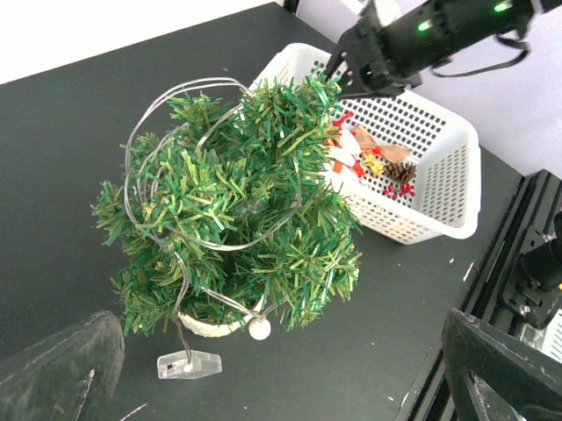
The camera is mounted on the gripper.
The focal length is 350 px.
point (x=426, y=286) depth (centimeters)	50.0
farther target (point (x=332, y=310), point (x=273, y=153))	point (x=332, y=310)
point (x=481, y=310) distance to camera (centimeters)	49.9
proximity winner point (x=123, y=233) vs point (x=78, y=88)	point (x=123, y=233)
point (x=430, y=249) camera range (centimeters)	54.1
